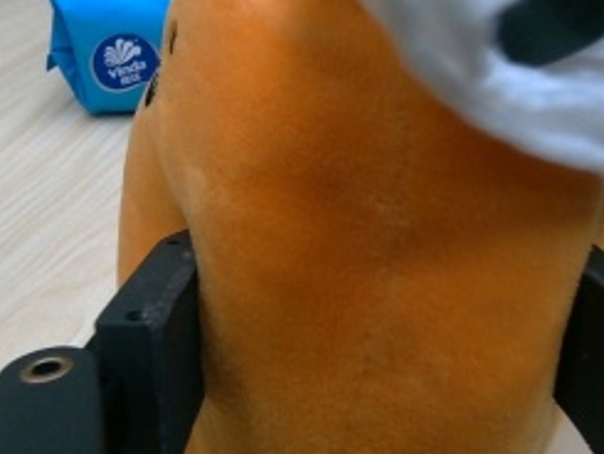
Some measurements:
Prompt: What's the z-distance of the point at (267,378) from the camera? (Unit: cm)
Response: 7.2cm.

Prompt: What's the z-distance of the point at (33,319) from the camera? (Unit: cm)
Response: 19.4cm.

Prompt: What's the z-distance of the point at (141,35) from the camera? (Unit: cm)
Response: 26.5cm.

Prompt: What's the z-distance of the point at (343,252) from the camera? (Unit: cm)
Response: 6.5cm.

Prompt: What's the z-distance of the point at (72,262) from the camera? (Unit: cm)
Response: 21.5cm.

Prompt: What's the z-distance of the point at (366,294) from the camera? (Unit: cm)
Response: 6.6cm.

